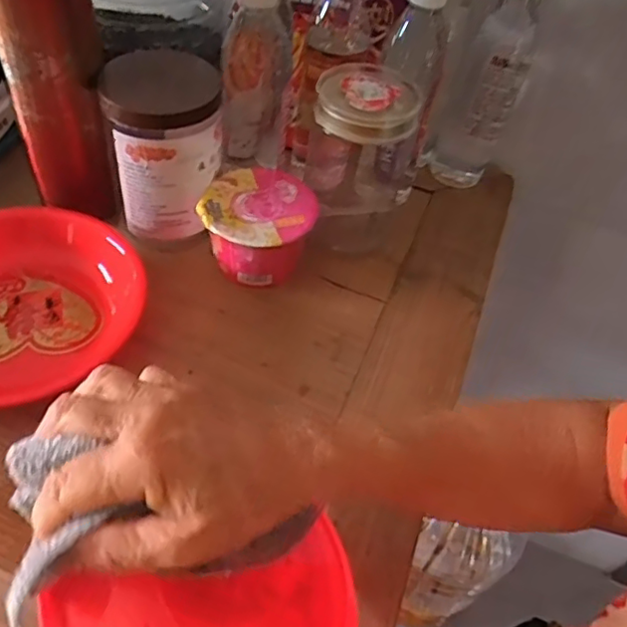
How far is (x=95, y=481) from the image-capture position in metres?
0.26

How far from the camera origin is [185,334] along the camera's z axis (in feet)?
1.68

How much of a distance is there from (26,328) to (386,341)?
0.962 ft

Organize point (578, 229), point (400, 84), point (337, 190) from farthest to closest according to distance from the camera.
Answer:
point (578, 229)
point (337, 190)
point (400, 84)

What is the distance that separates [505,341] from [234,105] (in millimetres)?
583

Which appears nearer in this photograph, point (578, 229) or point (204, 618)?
point (204, 618)

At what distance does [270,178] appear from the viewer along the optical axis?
0.54 metres

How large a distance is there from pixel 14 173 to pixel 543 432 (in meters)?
0.55

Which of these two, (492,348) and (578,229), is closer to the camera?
(578,229)

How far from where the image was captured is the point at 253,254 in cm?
50.2

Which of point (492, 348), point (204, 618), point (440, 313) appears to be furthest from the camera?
point (492, 348)

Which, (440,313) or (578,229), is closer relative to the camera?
(440,313)

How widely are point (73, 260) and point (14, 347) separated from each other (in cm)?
9.2

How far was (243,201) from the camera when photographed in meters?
0.52

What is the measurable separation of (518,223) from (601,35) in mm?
301

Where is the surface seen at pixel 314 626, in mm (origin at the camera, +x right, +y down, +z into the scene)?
(1, 160, 328)

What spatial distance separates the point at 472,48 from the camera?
1.977ft

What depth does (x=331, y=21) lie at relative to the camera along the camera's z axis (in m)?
0.56

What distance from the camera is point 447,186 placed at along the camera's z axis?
2.181 ft

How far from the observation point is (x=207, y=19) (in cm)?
68.5

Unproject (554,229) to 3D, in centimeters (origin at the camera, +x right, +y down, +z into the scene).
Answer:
(29.7, -10.4, 75.9)

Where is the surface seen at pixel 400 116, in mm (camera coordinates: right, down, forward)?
(69, -156, 479)

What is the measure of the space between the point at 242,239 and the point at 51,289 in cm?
16.9
